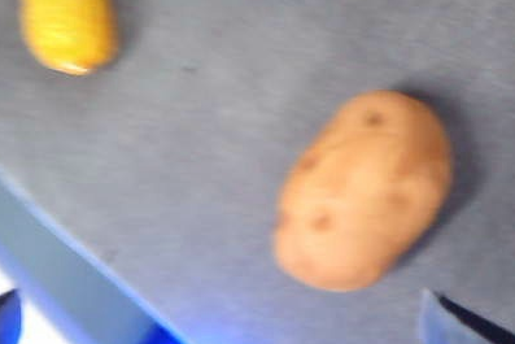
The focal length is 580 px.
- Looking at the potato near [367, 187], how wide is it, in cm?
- The potato near [367, 187]: about 6.0 cm.
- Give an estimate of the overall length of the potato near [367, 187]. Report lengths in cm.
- 9.2 cm, roughly.
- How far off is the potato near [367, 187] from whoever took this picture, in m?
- 0.235 m.
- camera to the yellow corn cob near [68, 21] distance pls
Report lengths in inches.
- Depth: 12.6 in.
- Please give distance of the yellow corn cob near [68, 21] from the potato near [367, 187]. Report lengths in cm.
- ~19.0 cm
